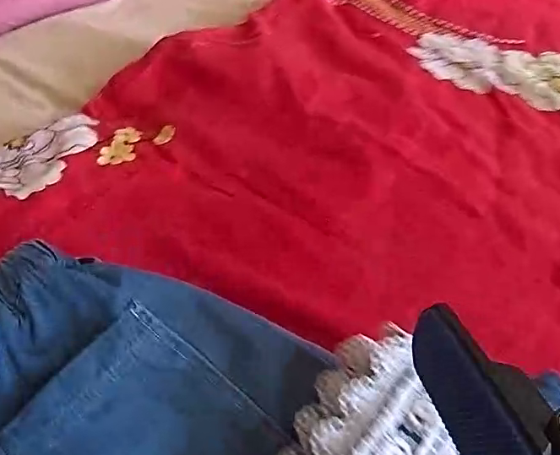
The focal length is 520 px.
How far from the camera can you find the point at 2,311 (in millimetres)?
217

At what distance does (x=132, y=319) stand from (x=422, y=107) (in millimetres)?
264

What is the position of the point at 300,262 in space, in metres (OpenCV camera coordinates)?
(0.012, 0.020, 0.296)

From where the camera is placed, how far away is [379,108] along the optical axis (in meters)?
0.37

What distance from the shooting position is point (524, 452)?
7.2cm

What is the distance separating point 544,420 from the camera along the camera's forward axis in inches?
3.03

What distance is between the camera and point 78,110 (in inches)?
16.80

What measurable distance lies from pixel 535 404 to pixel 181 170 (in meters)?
0.30

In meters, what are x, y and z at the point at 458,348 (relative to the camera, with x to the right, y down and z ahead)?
(0.036, 0.025, 0.099)

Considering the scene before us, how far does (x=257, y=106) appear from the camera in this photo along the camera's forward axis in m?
0.38

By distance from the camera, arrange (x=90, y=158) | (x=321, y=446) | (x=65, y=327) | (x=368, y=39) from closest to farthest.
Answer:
(x=321, y=446)
(x=65, y=327)
(x=90, y=158)
(x=368, y=39)

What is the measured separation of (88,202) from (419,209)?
0.22 meters

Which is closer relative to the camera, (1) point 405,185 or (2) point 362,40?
(1) point 405,185

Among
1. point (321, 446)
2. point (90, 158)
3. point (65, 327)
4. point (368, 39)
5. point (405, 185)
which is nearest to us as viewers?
point (321, 446)

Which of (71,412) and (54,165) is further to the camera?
(54,165)

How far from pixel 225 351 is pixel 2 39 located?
528 mm

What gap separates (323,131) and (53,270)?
0.21 meters

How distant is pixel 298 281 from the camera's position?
0.29 metres

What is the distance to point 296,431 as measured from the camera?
0.692 ft

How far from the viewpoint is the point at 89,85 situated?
0.45 meters

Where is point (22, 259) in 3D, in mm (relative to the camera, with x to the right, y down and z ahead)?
(-126, 18, 234)

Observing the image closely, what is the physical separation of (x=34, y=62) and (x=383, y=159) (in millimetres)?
390

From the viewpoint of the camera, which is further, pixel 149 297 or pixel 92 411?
pixel 149 297
